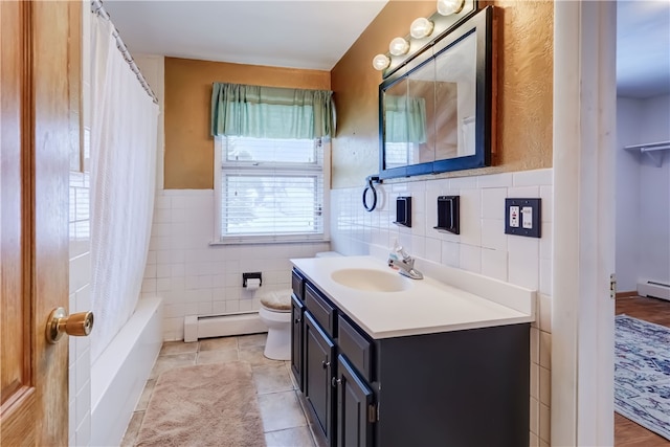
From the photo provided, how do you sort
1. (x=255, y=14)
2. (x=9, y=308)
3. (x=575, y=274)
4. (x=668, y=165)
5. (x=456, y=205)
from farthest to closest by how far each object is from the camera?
(x=668, y=165) → (x=255, y=14) → (x=456, y=205) → (x=575, y=274) → (x=9, y=308)

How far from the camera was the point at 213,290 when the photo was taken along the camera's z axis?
3.23m

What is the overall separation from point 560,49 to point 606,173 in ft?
1.24

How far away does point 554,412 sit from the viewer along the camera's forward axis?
3.68 ft

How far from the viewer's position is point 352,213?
284 centimetres

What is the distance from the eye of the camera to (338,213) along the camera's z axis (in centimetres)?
318

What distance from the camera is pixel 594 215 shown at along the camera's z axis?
1.05 meters

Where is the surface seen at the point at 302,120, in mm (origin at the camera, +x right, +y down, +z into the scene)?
(-286, -888, 3270)

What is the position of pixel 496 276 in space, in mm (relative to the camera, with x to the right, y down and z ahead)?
(584, 193, 1362)

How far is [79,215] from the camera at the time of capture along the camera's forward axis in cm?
100

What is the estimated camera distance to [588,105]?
3.43 feet

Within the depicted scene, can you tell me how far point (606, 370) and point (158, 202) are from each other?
3045 millimetres

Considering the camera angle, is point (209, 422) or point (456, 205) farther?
point (209, 422)

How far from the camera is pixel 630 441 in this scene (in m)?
1.76

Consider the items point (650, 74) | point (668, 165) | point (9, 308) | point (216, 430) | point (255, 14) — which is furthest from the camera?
point (668, 165)

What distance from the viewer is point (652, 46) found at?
2795 millimetres

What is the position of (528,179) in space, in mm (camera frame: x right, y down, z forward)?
(627, -143, 1227)

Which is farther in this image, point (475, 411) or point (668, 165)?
point (668, 165)

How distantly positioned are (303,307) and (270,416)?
62 centimetres

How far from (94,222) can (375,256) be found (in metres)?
1.50

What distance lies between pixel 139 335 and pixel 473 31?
7.73 ft

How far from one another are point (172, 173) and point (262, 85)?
1065mm

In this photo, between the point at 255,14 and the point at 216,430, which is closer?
the point at 216,430
